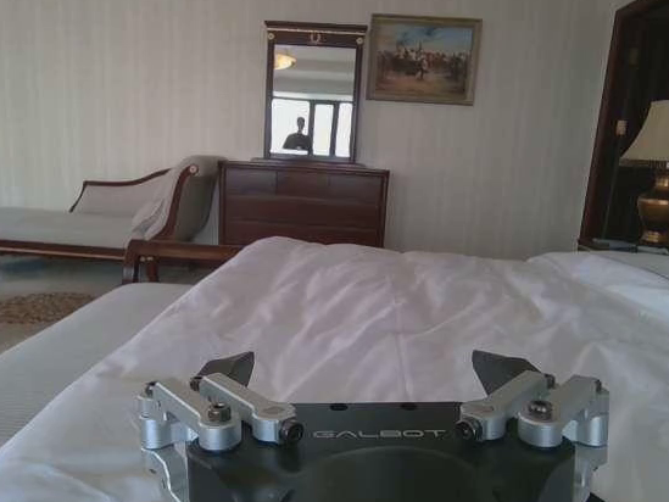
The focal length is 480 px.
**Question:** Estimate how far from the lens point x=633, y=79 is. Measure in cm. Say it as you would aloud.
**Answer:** three hundred twenty-seven centimetres

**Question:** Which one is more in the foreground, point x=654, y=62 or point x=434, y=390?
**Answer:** point x=434, y=390

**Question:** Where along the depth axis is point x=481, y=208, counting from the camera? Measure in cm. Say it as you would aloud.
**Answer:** three hundred sixty-nine centimetres

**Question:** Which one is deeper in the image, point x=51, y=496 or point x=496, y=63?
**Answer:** point x=496, y=63

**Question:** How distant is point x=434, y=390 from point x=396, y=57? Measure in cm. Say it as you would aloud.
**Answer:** three hundred twenty-three centimetres

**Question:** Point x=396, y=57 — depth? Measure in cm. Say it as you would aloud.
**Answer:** three hundred fifty centimetres

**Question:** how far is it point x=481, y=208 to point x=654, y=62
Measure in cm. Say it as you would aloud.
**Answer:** one hundred forty-seven centimetres

